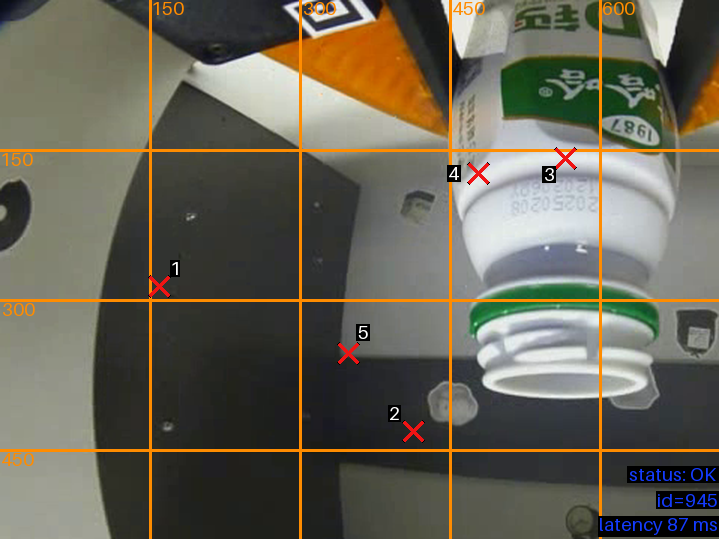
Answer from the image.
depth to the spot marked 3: 79 mm.
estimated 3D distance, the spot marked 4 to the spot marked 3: 19 mm.
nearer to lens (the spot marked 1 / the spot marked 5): The spot marked 1.
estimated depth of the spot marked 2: 412 mm.
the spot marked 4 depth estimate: 94 mm.
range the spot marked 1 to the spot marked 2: 264 mm.
